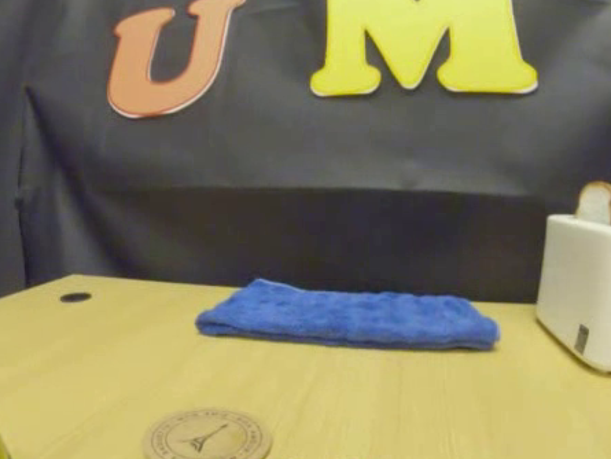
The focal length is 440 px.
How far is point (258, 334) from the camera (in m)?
0.506
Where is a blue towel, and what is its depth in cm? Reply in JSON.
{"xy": [273, 311], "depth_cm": 55.4}
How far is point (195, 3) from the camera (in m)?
0.689
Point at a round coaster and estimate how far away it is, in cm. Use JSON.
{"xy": [206, 441], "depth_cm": 28.5}
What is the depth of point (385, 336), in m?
0.486
